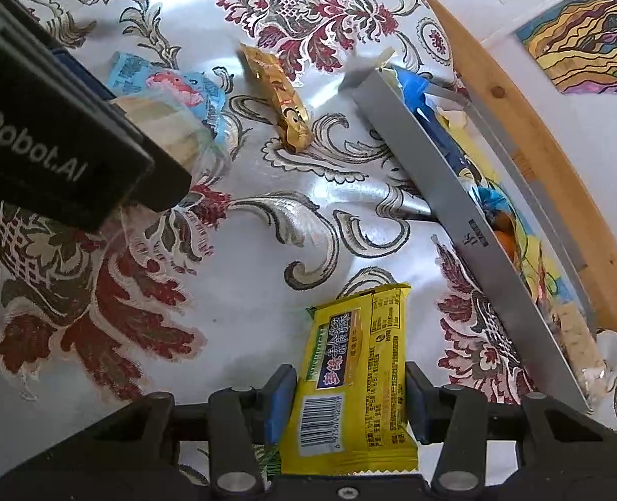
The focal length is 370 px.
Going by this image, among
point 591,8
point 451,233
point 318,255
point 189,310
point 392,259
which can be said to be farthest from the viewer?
point 591,8

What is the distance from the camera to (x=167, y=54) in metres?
0.239

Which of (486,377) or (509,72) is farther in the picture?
(509,72)

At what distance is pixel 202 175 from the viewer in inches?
8.96

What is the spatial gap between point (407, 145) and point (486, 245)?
4.12 inches

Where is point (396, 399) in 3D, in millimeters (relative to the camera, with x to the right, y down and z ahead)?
(28, 49, 115)

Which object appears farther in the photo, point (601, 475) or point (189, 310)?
point (189, 310)

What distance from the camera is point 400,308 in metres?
0.159

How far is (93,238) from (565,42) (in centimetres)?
65.1

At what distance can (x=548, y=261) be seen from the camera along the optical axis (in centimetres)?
43.9

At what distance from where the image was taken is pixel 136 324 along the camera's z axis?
14.9 centimetres

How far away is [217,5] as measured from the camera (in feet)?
0.875

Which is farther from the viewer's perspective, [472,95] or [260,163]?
[472,95]

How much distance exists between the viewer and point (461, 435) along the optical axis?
6.8 centimetres

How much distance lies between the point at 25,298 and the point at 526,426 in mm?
170

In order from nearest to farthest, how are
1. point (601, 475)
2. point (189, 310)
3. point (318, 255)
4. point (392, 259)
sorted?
point (601, 475) → point (189, 310) → point (318, 255) → point (392, 259)

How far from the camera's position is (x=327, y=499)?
0.165ft

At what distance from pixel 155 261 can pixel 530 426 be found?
6.73 inches

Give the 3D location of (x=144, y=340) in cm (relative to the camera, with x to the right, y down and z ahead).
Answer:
(-7.0, 3.6, 14.7)

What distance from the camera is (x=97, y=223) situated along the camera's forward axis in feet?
0.218

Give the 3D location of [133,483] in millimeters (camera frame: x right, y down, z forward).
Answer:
(-31, 38, 50)

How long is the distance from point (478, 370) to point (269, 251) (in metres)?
0.160
